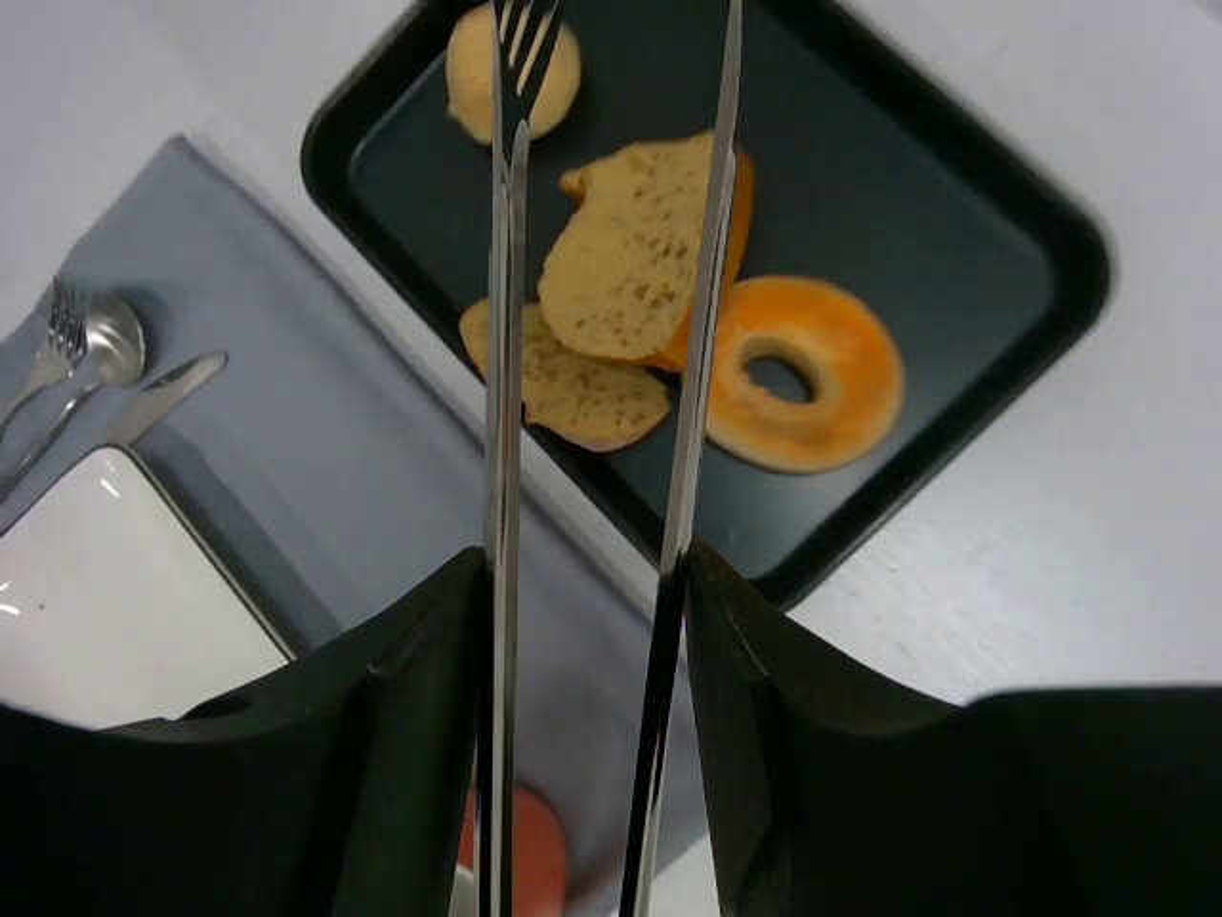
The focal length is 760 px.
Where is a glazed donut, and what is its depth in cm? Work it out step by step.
Position in the image: (808, 323)
Endpoints: (797, 473), (820, 281)
Size in pixels = sqrt((820 - 797)^2 + (473 - 281)^2) = 193 px
True size: about 8.2 cm
Depth = focal length * true size / size in pixels = 760 * 8.2 / 193 = 32.3 cm
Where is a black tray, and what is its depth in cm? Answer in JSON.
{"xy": [888, 199], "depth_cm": 35.3}
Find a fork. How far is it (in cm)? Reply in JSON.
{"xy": [62, 352], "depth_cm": 42.2}
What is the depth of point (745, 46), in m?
0.370
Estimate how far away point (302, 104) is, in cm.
41.2
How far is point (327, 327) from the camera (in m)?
0.396
